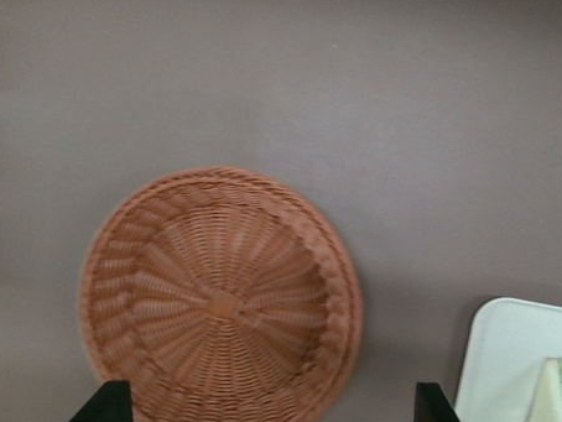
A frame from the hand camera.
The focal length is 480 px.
Work out how far the surface at 249,308 is from the camera's viewpoint.
1: 52 centimetres
2: 13 centimetres
3: 32 centimetres
4: 20 centimetres
Answer: 1: 52 centimetres
Tell me the distance between the surface at 509,56 and the surface at 457,396.
1: 36 centimetres
2: 18 centimetres
Answer: 1: 36 centimetres
For this image, is the surface at 558,115 less than 100 centimetres away from the camera?
1: Yes
2: No
Answer: 1: Yes
What's the distance to the surface at 457,396 from the camera position?
1: 24 centimetres
2: 49 centimetres
3: 12 centimetres
4: 6 centimetres
Answer: 2: 49 centimetres
Depth to the surface at 509,56, please.
1: 198 centimetres
2: 98 centimetres
3: 48 centimetres
4: 24 centimetres
Answer: 3: 48 centimetres
How far away from the viewer does the surface at 183,129 sit?
1: 54 centimetres
2: 30 centimetres
Answer: 1: 54 centimetres
In this picture, how far from the camera is the surface at 485,150?
1: 49 centimetres
2: 10 centimetres
3: 22 centimetres
Answer: 1: 49 centimetres
